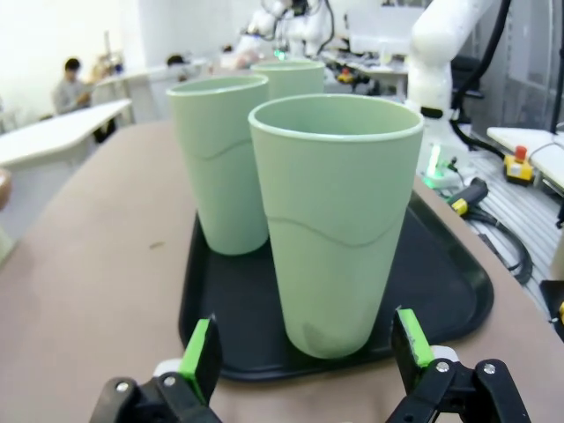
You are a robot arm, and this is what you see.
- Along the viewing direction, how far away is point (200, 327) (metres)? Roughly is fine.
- Depth: 0.13 m.
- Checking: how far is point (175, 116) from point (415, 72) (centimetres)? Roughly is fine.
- Straight line: 61 cm.
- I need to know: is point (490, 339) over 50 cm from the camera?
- No.
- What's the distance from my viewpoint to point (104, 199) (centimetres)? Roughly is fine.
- I'd say 43 cm.
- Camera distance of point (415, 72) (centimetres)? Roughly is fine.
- Close to 64 cm.
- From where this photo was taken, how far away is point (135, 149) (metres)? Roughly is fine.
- Looks like 0.62 m.
